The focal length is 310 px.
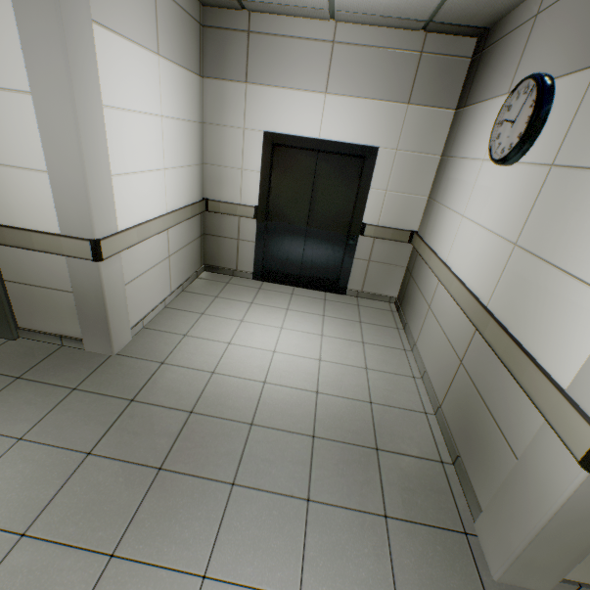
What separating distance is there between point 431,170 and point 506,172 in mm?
1798

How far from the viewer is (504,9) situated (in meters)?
2.79

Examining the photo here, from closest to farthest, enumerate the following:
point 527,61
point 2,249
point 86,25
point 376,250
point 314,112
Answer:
1. point 86,25
2. point 527,61
3. point 2,249
4. point 314,112
5. point 376,250

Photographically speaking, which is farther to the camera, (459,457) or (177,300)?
(177,300)

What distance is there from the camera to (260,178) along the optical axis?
14.3ft

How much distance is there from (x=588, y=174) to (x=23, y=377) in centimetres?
414

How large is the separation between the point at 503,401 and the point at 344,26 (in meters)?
4.10

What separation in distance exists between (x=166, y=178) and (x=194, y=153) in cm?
79

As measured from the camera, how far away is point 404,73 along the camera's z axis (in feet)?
12.2

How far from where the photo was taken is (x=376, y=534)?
1876mm

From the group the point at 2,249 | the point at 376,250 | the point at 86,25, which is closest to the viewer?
the point at 86,25

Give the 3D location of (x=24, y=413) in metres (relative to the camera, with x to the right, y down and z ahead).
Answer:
(-2.02, 0.88, 2.29)

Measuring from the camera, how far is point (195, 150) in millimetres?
4066

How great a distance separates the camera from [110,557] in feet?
5.26

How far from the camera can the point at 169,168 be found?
3.51 meters

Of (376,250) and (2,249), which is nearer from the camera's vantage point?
(2,249)

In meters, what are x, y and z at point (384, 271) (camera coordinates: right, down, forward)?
(1.33, -0.35, 4.73)

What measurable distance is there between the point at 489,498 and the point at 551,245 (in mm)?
1577

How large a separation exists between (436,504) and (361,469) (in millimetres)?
520

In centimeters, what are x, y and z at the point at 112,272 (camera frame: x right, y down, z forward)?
(-162, -20, 275)

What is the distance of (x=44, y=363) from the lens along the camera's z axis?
2775 mm

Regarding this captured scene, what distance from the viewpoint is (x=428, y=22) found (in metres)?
3.29

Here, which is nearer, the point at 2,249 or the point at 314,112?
the point at 2,249
